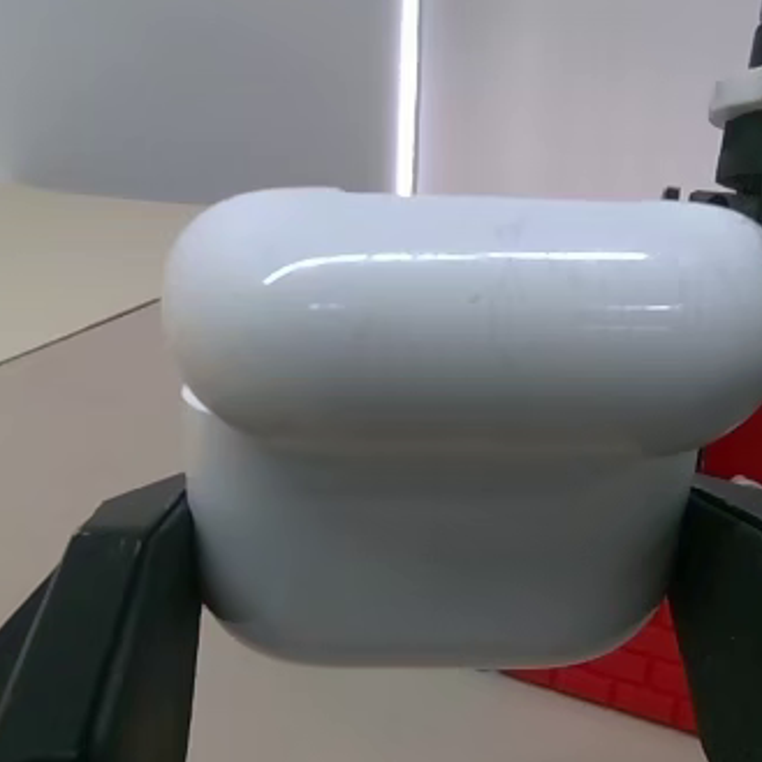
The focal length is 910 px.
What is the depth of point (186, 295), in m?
0.07
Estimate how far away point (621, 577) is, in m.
0.09
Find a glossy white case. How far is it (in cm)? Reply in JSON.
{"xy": [455, 399], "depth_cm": 7.1}
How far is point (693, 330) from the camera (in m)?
0.07
